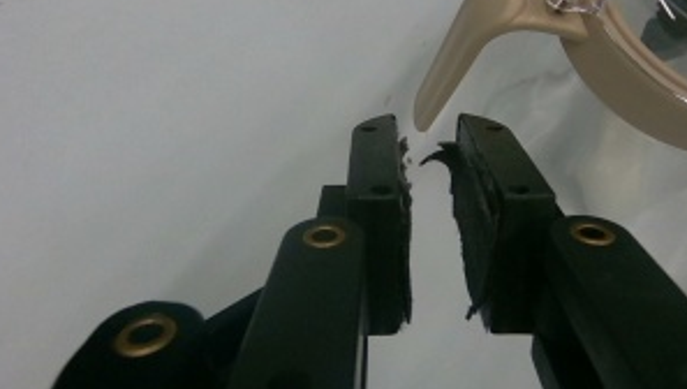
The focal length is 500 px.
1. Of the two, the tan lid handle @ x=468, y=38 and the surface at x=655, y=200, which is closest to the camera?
The tan lid handle @ x=468, y=38
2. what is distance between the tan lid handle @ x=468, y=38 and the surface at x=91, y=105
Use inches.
5.8 in
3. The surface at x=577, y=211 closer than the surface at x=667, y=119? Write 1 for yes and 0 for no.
0
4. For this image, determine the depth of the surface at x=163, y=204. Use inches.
7.5 in
